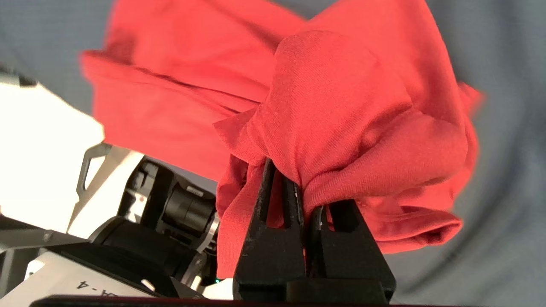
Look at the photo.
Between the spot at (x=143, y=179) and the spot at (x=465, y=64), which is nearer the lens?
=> In the depth comparison of the spot at (x=465, y=64) and the spot at (x=143, y=179), the closer one is the spot at (x=465, y=64).
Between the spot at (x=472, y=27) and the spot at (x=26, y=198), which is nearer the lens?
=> In the depth comparison of the spot at (x=26, y=198) and the spot at (x=472, y=27), the closer one is the spot at (x=472, y=27).
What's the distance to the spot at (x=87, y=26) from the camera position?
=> The picture puts the spot at (x=87, y=26) at a depth of 23.8 centimeters.
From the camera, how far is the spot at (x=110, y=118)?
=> In this image, the depth of the spot at (x=110, y=118) is roughly 26.0 centimeters.
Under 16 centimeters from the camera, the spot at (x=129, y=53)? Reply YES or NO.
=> NO.
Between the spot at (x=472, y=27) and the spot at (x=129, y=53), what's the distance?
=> Taking depth into account, the spot at (x=472, y=27) and the spot at (x=129, y=53) are 27.8 centimeters apart.
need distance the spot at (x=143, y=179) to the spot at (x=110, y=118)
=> Measured in 3D, the distance from the spot at (x=143, y=179) to the spot at (x=110, y=118) is 48.9 centimeters.
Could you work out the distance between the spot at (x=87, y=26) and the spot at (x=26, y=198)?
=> A string stretched from the spot at (x=87, y=26) to the spot at (x=26, y=198) would measure 94.4 centimeters.
